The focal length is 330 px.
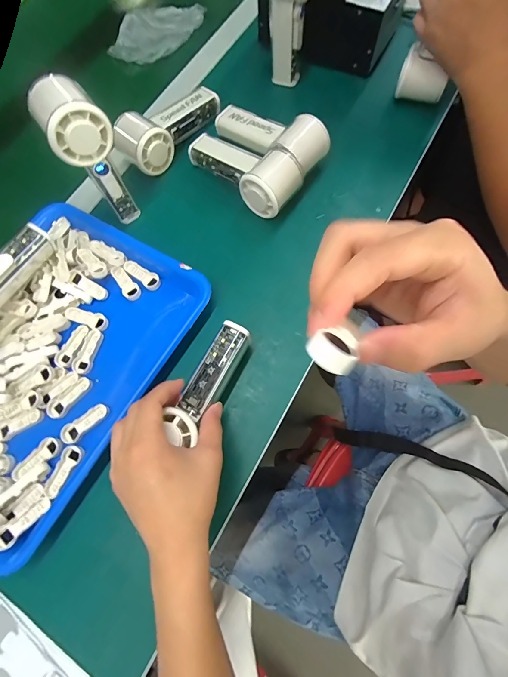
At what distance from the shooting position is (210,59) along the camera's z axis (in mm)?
635

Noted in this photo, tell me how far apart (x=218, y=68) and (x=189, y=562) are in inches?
31.04

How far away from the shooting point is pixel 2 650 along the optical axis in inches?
11.26

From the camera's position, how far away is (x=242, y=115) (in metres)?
0.434

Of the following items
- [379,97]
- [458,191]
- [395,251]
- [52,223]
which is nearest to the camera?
[395,251]

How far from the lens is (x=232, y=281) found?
0.401m

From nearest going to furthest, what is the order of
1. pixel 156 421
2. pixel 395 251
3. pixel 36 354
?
pixel 395 251 → pixel 156 421 → pixel 36 354

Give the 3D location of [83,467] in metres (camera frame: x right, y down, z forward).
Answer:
(-0.167, 0.126, 0.323)

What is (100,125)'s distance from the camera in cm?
31.1

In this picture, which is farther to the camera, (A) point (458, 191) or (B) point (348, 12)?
(A) point (458, 191)

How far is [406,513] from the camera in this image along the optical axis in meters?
0.402

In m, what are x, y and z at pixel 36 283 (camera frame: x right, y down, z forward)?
(-0.248, -0.063, 0.377)

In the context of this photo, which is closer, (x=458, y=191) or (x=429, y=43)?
(x=429, y=43)

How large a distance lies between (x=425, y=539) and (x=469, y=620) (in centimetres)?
7.8

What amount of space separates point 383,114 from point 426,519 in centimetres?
55.2

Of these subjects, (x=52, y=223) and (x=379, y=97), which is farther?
(x=379, y=97)

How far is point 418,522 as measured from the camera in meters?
0.390

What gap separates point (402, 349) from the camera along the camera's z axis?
0.150m

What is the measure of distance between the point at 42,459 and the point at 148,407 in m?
0.157

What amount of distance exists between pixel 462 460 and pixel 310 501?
218mm

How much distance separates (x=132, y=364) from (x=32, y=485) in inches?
5.81

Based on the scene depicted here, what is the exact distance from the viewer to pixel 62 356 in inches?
14.44

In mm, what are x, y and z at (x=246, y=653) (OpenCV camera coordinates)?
(-12, 537, 561)
